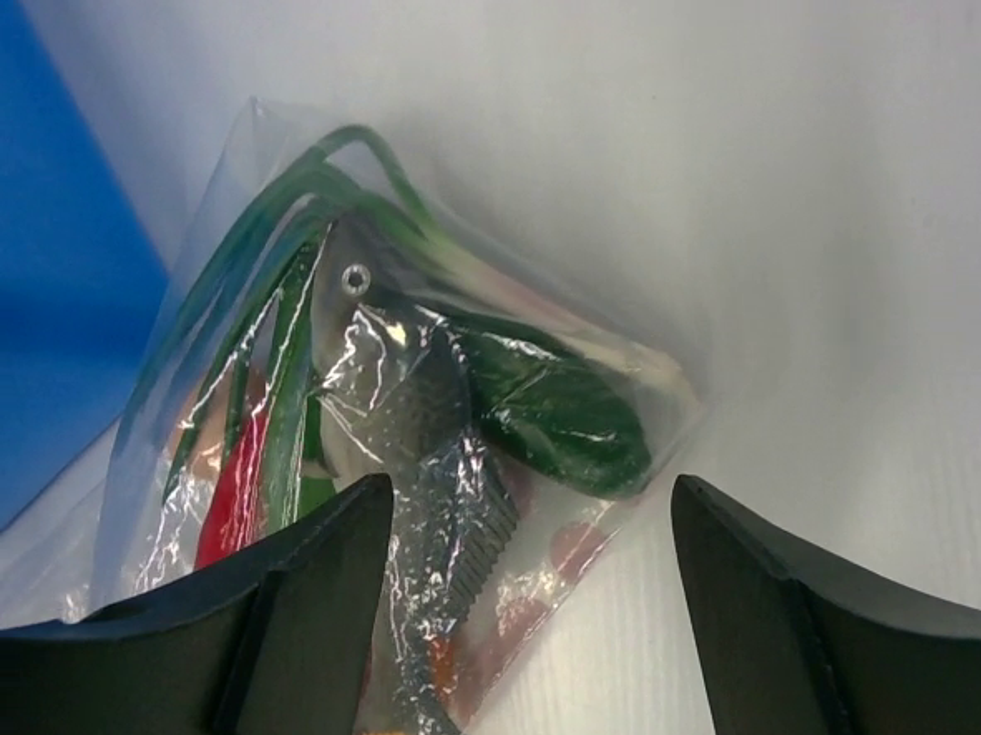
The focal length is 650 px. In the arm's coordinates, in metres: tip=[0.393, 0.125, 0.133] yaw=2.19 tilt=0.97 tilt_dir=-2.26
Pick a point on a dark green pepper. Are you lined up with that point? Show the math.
Dark green pepper: at (556, 415)
Where the gripper would land, going straight down: (623, 469)
Gap right in the image ≈ -0.020 m
Gap up in the image ≈ 0.020 m
Image right, in the arm's axes = (cos(yaw), sin(yaw)) = (cos(2.19), sin(2.19)) = (-0.580, 0.814)
Image up, in the arm's axes = (-sin(yaw), cos(yaw)) = (-0.814, -0.580)
Move = gap right · image right + gap up · image up = -0.020 · (-0.580, 0.814) + 0.020 · (-0.814, -0.580) = (-0.005, -0.028) m
New position = tip + move = (0.393, 0.125) + (-0.005, -0.028) = (0.388, 0.097) m
Length of the move = √((-0.005)² + (-0.028)²) = 0.028 m
Lined up (within 0.02 m)? 0.028 ≥ 0.02, so no
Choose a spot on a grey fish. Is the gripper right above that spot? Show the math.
Grey fish: at (407, 432)
Where the gripper would land, going straight down: (623, 469)
Gap right in the image ≈ -0.067 m
Gap up in the image ≈ 0.015 m
Image right, in the arm's axes = (cos(yaw), sin(yaw)) = (cos(2.19), sin(2.19)) = (-0.580, 0.814)
Image up, in the arm's axes = (-sin(yaw), cos(yaw)) = (-0.814, -0.580)
Move = gap right · image right + gap up · image up = -0.067 · (-0.580, 0.814) + 0.015 · (-0.814, -0.580) = (0.027, -0.063) m
New position = tip + move = (0.393, 0.125) + (0.027, -0.063) = (0.420, 0.062) m
Length of the move = √(0.027² + (-0.063)²) = 0.069 m
Lined up (within 0.02 m)? 0.069 ≥ 0.02, so no
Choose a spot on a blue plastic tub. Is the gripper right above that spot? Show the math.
Blue plastic tub: at (67, 249)
Where the gripper would land, going straight down: (623, 469)
Gap right in the image ≈ -0.239 m
Gap up in the image ≈ 0.097 m
Image right, in the arm's axes = (cos(yaw), sin(yaw)) = (cos(2.19), sin(2.19)) = (-0.580, 0.814)
Image up, in the arm's axes = (-sin(yaw), cos(yaw)) = (-0.814, -0.580)
Move = gap right · image right + gap up · image up = -0.239 · (-0.580, 0.814) + 0.097 · (-0.814, -0.580) = (0.060, -0.251) m
New position = tip + move = (0.393, 0.125) + (0.060, -0.251) = (0.453, -0.126) m
Length of the move = √(0.060² + (-0.251)²) = 0.258 m
Lined up (within 0.02 m)? 0.258 ≥ 0.02, so no
